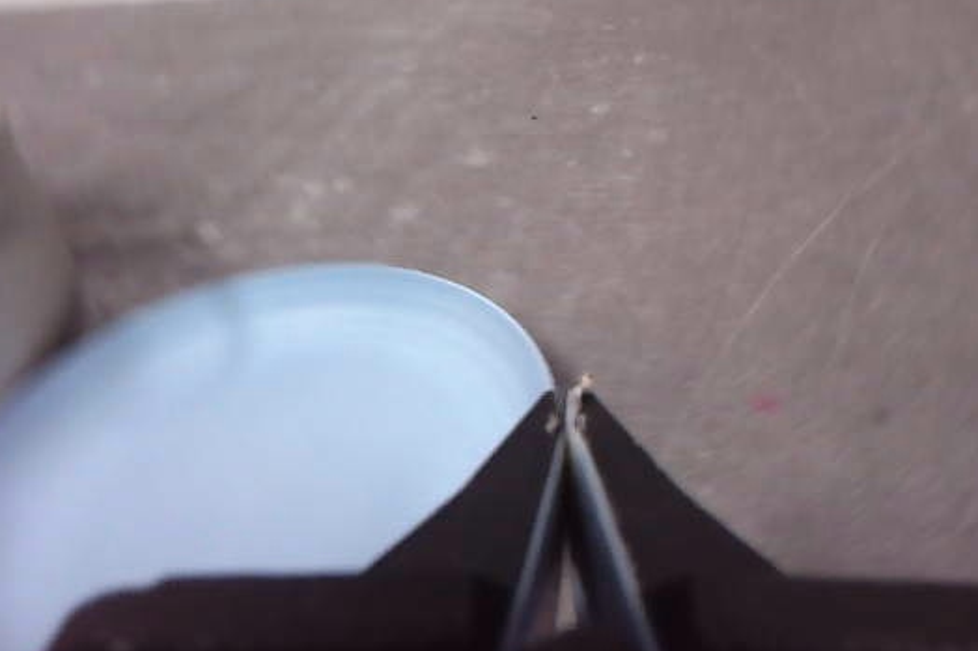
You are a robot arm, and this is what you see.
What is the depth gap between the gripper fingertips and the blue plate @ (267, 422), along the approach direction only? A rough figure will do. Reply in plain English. The approach-axis offset between the TCP and the blue plate @ (267, 422) is 15 cm.
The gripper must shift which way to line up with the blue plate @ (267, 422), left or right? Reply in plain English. In the photo, the blue plate @ (267, 422) is found to the left of the gripper.
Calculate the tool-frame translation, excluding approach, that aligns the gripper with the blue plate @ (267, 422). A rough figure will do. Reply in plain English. Aligning the claw with the blue plate @ (267, 422) in gripper coordinates takes 11 cm to the left and 10 cm down.
